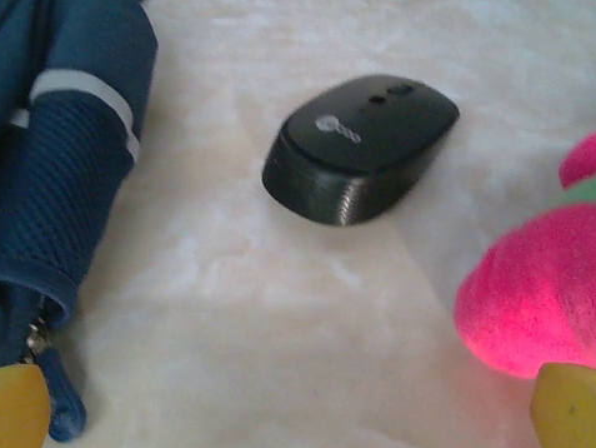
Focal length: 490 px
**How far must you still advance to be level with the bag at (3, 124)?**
I'd say 10.7 cm.

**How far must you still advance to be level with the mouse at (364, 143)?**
I'd say 11.6 cm.

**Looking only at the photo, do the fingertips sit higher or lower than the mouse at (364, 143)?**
In the photo, the fingertips appear lower than the mouse at (364, 143).

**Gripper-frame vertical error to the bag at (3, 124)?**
Move 2.1 cm up.

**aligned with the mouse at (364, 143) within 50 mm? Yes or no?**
Yes

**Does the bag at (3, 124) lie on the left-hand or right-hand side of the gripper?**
left

